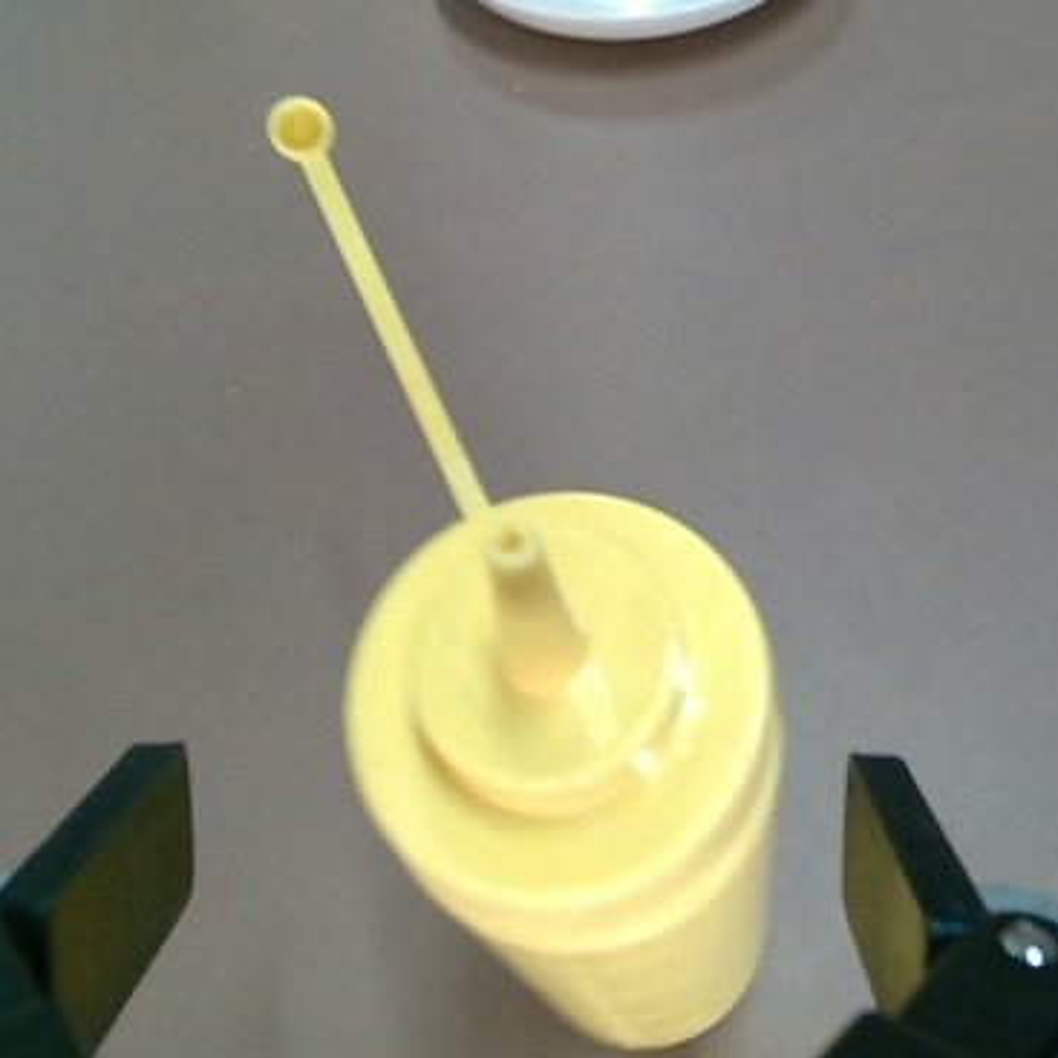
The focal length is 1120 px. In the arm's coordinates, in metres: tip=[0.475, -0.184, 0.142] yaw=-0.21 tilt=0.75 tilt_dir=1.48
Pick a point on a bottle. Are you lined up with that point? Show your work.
Bottle: pixel (572, 782)
Going straight down, the gripper lands at: (527, 779)
Error right in the image ≈ 0.010 m
Error up in the image ≈ -0.007 m
Image right, in the arm's axes = (cos(yaw), sin(yaw)) = (cos(-0.21), sin(-0.21)) = (0.978, -0.208)
Image up, in the arm's axes = (-sin(yaw), cos(yaw)) = (0.208, 0.978)
Move = error right · image right + error up · image up = 0.010 · (0.978, -0.208) + (-0.007) · (0.208, 0.978) = (0.008, -0.009) m
Target = tip + move = (0.475, -0.184) + (0.008, -0.009) = (0.483, -0.193) m
Distance to move = √(0.008² + (-0.009)²) = 0.012 m
Lined up (within 0.02 m)? 0.012 < 0.02, so yes
